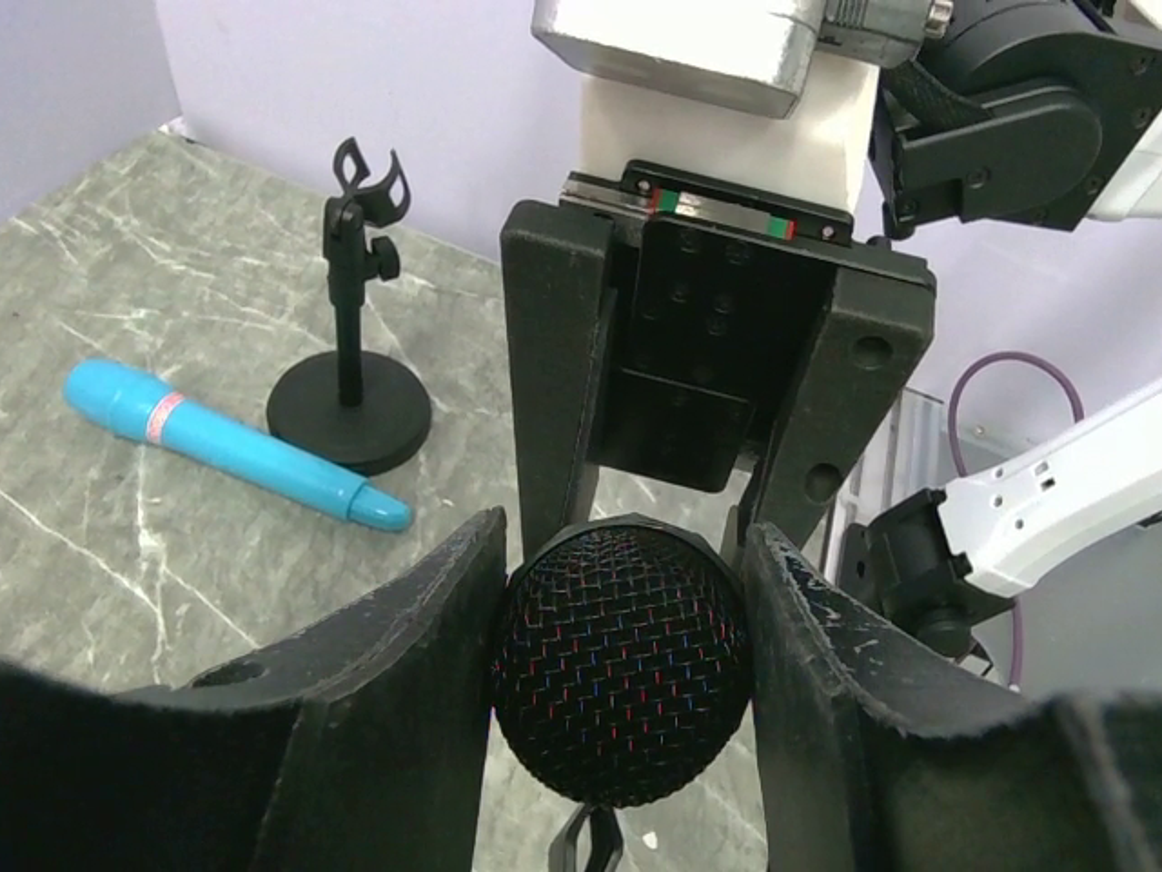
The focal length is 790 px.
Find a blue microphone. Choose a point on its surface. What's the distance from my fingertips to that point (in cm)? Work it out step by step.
Where the fingertips would meet: at (632, 533), depth ≈ 14.9 cm
Blue microphone: at (231, 455), depth ≈ 51.6 cm
Ahead = object depth − fingertip depth = 51.6 − 14.9 = 36.7 cm
Right of the fingertips ≈ -28.1 cm
Down from the fingertips ≈ -0.8 cm
Distance = √(ahead² + right² + down²) = √(36.7² + (-28.1)² + (-0.8)²) = 46.2 cm
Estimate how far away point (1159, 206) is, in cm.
24.9
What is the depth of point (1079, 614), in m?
0.653
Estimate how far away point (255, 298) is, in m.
0.637
